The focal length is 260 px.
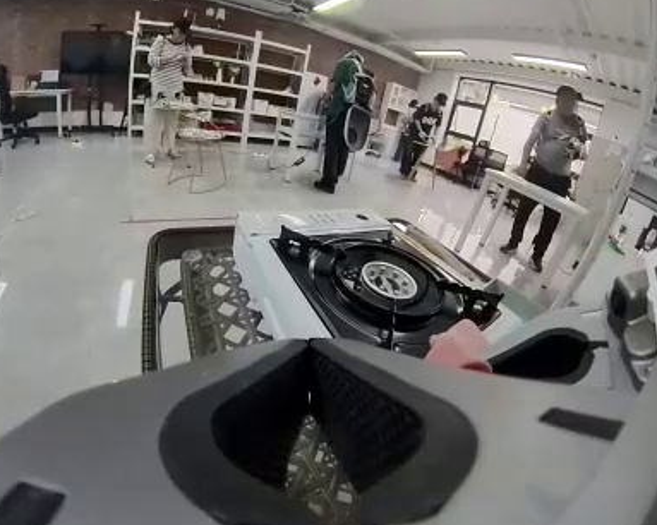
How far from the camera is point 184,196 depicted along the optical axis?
1.928 metres

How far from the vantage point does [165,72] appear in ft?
6.350

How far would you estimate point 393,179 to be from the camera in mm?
4001

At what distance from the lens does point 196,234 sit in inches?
16.87

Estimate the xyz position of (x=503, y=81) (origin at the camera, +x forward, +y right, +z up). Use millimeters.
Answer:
(3852, 3612, 3405)

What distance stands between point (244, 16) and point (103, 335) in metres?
5.108

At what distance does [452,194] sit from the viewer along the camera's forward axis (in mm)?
4053

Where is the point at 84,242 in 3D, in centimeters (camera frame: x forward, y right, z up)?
(116.5, -143.3, 5.2)

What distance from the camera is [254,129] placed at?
13.896 feet

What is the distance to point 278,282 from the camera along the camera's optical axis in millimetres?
261

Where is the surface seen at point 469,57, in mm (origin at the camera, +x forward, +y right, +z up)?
(3943, 3025, 4034)

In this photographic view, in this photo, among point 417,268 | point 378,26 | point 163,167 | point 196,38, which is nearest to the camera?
point 417,268

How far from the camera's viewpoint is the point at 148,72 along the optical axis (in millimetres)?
2757

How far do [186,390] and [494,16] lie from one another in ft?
15.402

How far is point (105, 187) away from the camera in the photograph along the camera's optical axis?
1707 millimetres

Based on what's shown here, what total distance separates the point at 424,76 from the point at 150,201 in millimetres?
6090

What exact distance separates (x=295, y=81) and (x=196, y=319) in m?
5.029

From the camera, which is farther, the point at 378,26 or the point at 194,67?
the point at 378,26

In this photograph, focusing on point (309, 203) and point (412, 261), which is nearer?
point (412, 261)

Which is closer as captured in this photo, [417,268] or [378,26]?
[417,268]

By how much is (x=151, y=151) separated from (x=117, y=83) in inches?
79.65

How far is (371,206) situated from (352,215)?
7.640 ft

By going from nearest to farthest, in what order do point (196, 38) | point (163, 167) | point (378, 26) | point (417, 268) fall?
point (417, 268) < point (163, 167) < point (196, 38) < point (378, 26)
